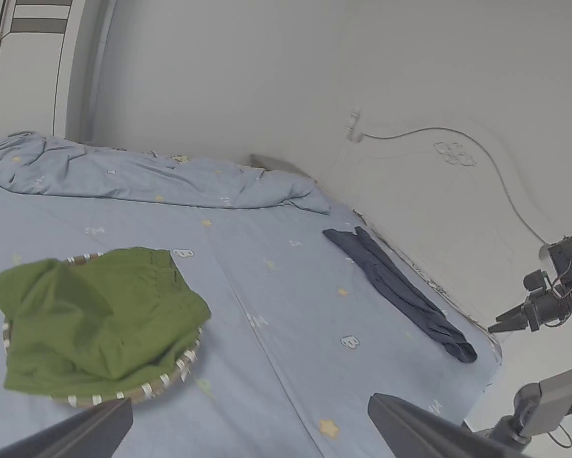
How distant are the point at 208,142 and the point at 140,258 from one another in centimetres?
158.7

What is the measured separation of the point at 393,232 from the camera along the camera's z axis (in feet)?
4.49

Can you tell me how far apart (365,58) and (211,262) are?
68.67 inches

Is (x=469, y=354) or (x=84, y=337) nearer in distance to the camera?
(x=84, y=337)

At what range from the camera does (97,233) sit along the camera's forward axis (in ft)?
1.71

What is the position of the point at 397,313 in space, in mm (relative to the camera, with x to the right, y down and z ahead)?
(350, 250, 761)

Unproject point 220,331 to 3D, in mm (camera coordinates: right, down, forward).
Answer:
(-114, 182, 434)

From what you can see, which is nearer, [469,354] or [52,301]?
[52,301]

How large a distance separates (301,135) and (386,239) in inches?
46.26

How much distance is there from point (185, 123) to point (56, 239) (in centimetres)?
141.4

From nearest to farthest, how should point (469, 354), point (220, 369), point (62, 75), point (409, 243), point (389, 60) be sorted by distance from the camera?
point (220, 369)
point (469, 354)
point (62, 75)
point (409, 243)
point (389, 60)

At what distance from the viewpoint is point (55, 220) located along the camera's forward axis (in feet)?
1.60

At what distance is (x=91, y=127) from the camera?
1325 millimetres

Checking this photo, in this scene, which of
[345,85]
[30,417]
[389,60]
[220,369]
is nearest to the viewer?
[30,417]

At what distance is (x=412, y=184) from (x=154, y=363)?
1372 mm

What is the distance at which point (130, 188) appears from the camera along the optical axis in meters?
0.73

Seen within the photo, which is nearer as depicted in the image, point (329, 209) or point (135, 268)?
point (135, 268)

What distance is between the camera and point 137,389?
21.4 cm

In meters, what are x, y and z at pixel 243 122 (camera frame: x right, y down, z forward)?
(-0.291, -0.777, 1.850)

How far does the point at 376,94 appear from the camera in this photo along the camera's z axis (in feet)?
5.03

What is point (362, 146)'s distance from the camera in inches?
62.17

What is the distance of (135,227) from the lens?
0.60m

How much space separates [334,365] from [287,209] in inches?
30.95
